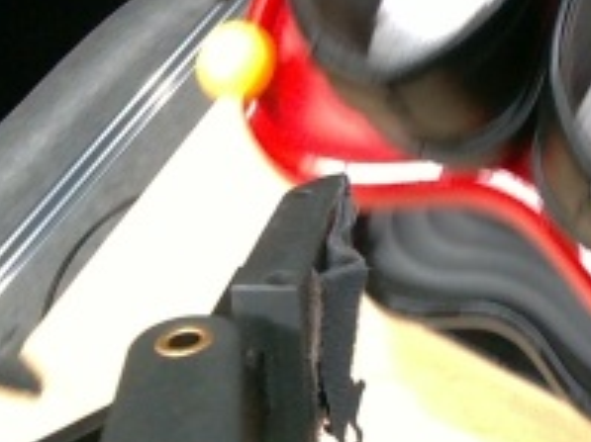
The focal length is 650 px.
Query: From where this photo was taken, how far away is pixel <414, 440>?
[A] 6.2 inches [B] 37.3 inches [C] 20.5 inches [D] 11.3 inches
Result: C
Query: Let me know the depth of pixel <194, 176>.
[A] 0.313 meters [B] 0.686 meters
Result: B
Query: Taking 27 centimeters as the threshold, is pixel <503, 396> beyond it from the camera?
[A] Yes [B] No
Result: A
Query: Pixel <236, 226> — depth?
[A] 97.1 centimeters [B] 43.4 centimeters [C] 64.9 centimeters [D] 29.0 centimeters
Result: C
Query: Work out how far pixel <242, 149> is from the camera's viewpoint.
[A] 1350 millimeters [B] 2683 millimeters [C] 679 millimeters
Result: C
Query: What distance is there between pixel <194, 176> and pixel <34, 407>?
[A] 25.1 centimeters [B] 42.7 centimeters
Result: A
